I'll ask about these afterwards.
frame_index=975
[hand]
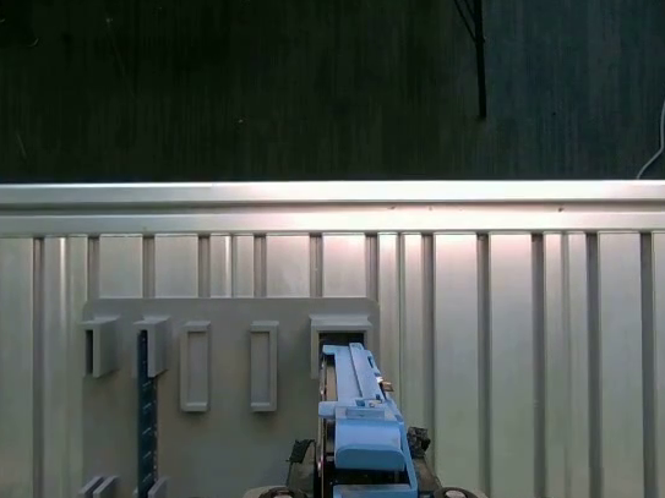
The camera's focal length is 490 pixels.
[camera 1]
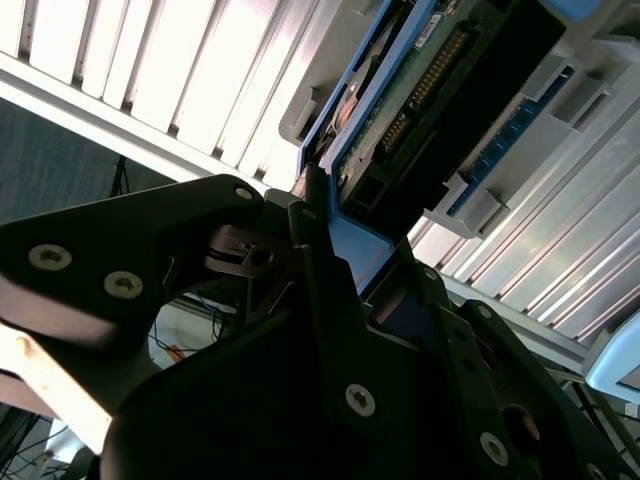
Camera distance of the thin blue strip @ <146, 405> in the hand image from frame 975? 31.3 centimeters
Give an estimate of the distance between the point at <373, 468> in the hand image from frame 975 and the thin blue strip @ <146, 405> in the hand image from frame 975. 23.8 centimeters
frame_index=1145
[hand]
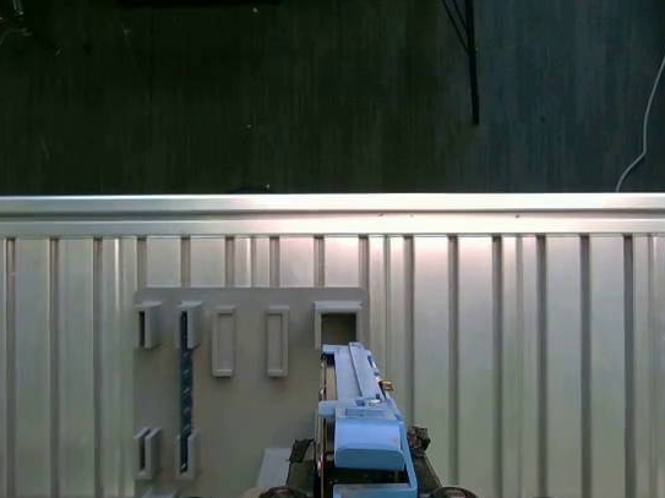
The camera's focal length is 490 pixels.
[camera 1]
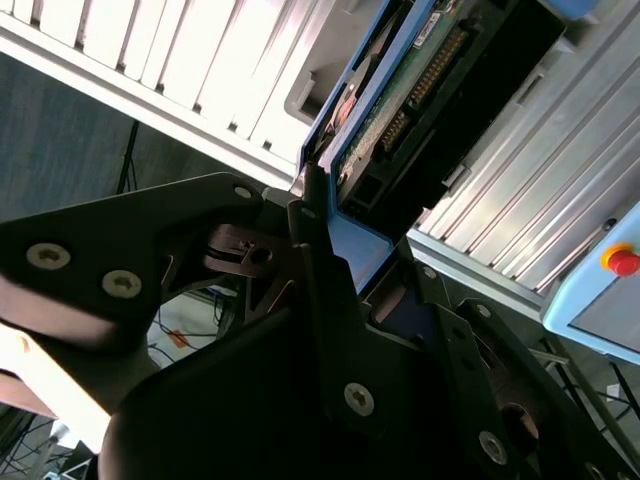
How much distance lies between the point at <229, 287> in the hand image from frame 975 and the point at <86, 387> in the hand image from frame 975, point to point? 12.0 centimeters
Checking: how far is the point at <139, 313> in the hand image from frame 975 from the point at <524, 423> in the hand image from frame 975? 28.3 centimeters
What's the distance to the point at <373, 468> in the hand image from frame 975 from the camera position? 12.1 centimeters
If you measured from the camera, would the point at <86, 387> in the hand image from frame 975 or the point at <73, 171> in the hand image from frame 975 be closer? The point at <86, 387> in the hand image from frame 975
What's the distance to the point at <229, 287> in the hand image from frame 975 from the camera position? 34.1 centimeters
